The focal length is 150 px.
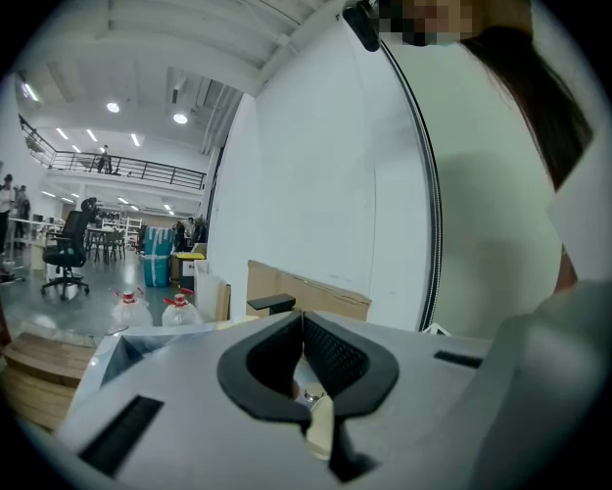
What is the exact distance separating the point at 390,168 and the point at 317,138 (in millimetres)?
312

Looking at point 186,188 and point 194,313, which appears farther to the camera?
point 186,188

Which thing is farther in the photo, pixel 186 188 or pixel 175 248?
pixel 186 188

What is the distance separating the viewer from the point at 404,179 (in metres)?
0.225

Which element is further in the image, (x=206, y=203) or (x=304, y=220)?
(x=206, y=203)

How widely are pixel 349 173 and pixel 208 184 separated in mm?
6459

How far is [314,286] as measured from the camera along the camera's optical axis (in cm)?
35.8

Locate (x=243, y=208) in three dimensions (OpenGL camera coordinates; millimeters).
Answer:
(-415, 243, -915)

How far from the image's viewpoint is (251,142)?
99.8 centimetres

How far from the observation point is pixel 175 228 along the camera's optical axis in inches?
159.27

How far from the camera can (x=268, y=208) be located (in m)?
0.644

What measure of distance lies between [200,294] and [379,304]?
1286 millimetres

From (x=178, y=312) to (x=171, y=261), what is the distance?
6.033 feet

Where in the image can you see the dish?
(322, 424)

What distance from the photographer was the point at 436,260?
13.04 inches

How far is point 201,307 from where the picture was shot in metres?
1.011

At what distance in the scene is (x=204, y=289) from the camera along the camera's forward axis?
3.410 ft

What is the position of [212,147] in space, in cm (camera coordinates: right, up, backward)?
(-399.2, 418.3, -497.6)
